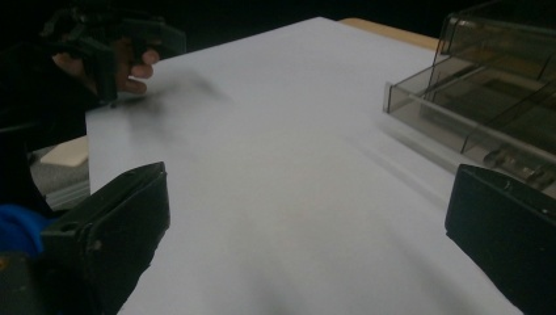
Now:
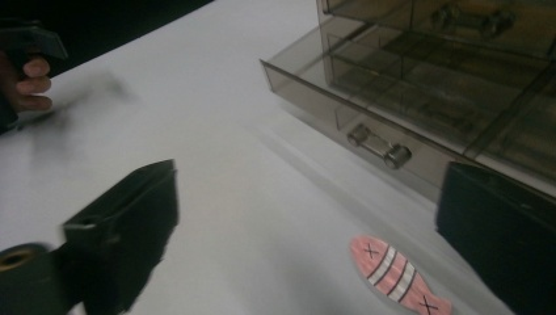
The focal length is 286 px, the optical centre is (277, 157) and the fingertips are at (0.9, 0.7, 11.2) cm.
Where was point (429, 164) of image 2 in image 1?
out of view
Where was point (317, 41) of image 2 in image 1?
[427, 77]
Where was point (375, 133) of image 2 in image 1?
[514, 157]
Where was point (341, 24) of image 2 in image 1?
[454, 63]
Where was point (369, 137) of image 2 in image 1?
[506, 160]
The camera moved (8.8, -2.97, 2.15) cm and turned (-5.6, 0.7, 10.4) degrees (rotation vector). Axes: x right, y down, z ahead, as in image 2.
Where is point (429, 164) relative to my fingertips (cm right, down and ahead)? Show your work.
Same point in image 1: out of view, so can't triangulate
Depth ~ 13.8 cm
Right of the camera = (x - centre x) * depth / focal length = (429 - 277) * 13.8 / 286 = 7.3 cm
Down from the camera = (y - centre y) * depth / focal length = (164 - 157) * 13.8 / 286 = 0.3 cm
From the fingertips = (right, down, depth) - fingertips = (7.3, 0.3, 13.8) - (0.9, 0.7, 11.2) = (6.4, -0.4, 2.6) cm
Between the fingers? no
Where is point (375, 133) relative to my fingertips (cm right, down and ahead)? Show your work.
Same point in image 1: (514, 157)
Lens distortion: small
Without the rotation = (514, 157) rotated by (5.6, -0.7, -10.4) degrees = (505, 87)
Shift in x = 505 - 375 = 130 px
Pixels from centre = 505 - 277 = 228 px
Depth = (focal length * move right - pixels from centre * move ahead) / shift = (286 * 8.8 - 228 * 2.15) / 130 = (2516.8 - 490.2) / 130 = 2026.6 / 130 = 15.6 cm
Right of the camera = (x - centre x) * depth / focal length = (375 - 277) * 15.6 / 286 = 5.3 cm
Down from the camera = (y - centre y) * depth / focal length = (133 - 157) * 15.6 / 286 = -1.3 cm
From the fingertips = (right, down, depth) - fingertips = (5.3, -1.3, 15.6) - (0.9, 0.7, 11.2) = (4.4, -2.0, 4.4) cm
Between the fingers? no
